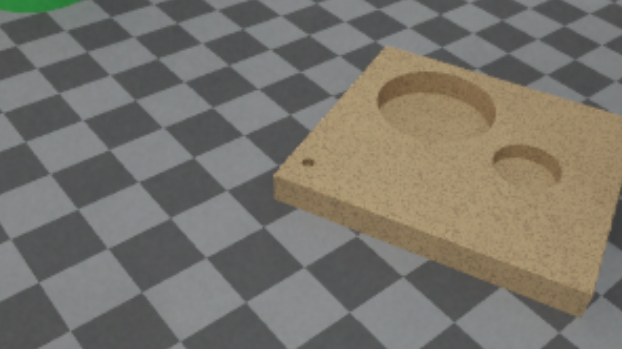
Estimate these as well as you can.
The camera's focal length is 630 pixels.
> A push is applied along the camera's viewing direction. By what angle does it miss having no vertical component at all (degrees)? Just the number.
42
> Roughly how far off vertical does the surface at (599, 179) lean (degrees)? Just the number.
90
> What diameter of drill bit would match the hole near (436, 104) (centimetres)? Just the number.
4.7
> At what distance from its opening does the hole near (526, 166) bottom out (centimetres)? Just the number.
0.7
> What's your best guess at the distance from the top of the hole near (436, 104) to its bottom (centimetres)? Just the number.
1.1
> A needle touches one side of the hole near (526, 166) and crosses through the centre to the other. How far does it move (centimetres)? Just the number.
2.5
